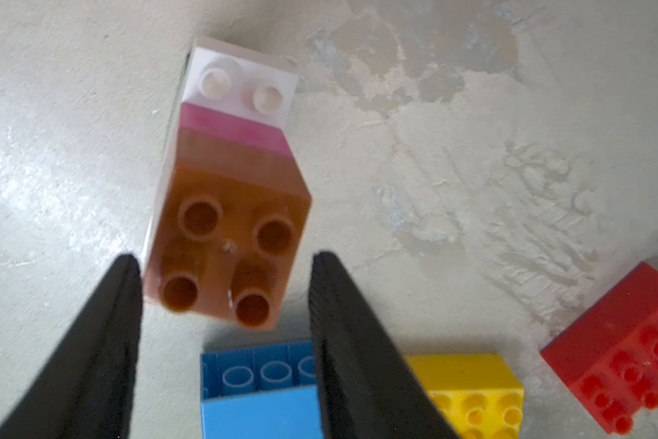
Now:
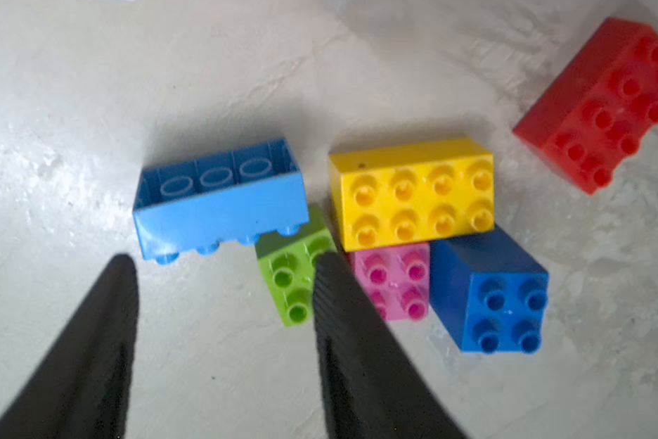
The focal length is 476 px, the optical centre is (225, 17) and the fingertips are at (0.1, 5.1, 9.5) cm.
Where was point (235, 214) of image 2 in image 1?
[295, 417]
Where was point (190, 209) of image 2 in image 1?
[253, 406]
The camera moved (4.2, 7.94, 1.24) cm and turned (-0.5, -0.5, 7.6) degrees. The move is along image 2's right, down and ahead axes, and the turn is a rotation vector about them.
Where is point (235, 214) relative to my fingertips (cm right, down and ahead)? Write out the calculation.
Same point in image 1: (295, 417)
Lens distortion: small
With the camera's turn undone = (295, 417) rotated by (0.5, 0.5, -7.6) degrees = (350, 398)
Shift in y = 398 - 214 = 184 px
Pixels from centre = 398 - 17 = 381 px
Depth = (focal length * move down - pixels from centre * move ahead) / shift = (476 * 7.94 - 381 * 1.24) / 184 = (3779.44 - 472.44) / 184 = 3307 / 184 = 18.0 cm
Right of the camera: about 0.4 cm
Down from the camera: about 7.0 cm
Offset = (right, down, depth) - fingertips = (0.4, 7.0, 18.0) - (0.1, 5.1, 9.5) = (0.3, 1.9, 8.5) cm
Is that point where the fingertips would close? no
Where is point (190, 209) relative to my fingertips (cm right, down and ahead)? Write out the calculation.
Same point in image 1: (253, 406)
Lens distortion: small
With the camera's turn undone = (253, 406) rotated by (0.5, 0.5, -7.6) degrees = (308, 392)
Shift in y = 392 - 209 = 183 px
Pixels from centre = 392 - 17 = 375 px
Depth = (focal length * move down - pixels from centre * move ahead) / shift = (476 * 7.94 - 375 * 1.24) / 183 = (3779.44 - 465) / 183 = 3314.44 / 183 = 18.1 cm
Right of the camera: about -1.3 cm
Down from the camera: about 6.8 cm
Offset = (right, down, depth) - fingertips = (-1.3, 6.8, 18.1) - (0.1, 5.1, 9.5) = (-1.4, 1.7, 8.6) cm
Is that point where the fingertips would close? no
